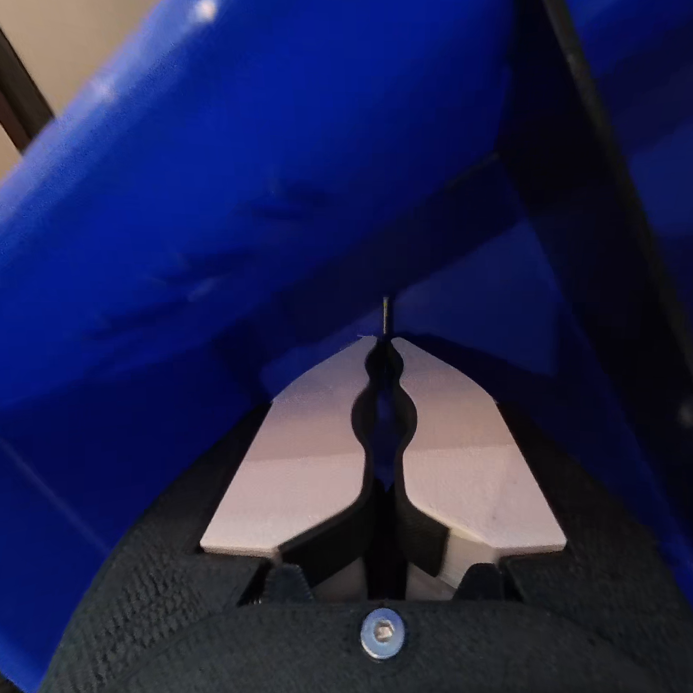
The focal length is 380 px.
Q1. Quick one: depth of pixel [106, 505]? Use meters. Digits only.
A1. 0.112

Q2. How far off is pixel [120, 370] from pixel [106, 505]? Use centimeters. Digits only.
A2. 4.1

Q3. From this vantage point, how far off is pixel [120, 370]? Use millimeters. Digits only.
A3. 129

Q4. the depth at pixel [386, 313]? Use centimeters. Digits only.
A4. 14.2

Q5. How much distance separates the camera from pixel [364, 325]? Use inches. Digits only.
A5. 5.8

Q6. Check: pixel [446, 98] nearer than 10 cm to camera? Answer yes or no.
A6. Yes

